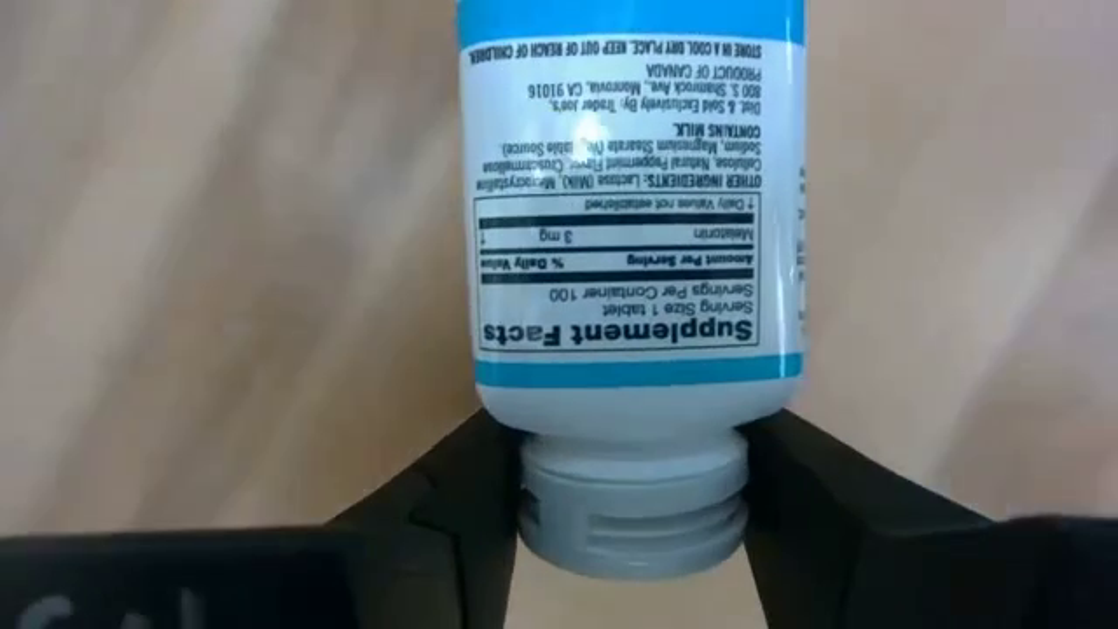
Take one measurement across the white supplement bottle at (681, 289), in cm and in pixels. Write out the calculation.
Physical span ≈ 4.5 cm
Opposite edges: (470, 289), (802, 289)
Apparent span = 802 - 470 = 332 px
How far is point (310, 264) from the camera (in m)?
0.106
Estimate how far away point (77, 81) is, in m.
0.098
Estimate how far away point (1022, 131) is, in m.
0.123
